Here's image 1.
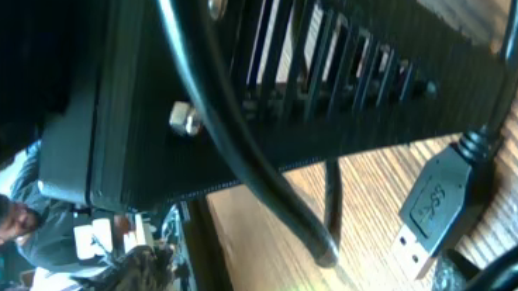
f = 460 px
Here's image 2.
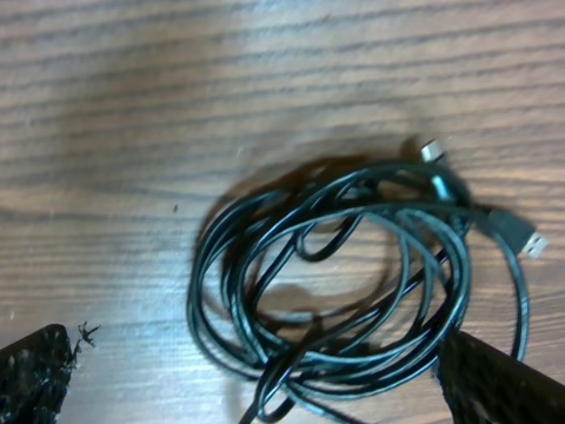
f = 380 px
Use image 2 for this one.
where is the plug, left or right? right
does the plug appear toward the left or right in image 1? right
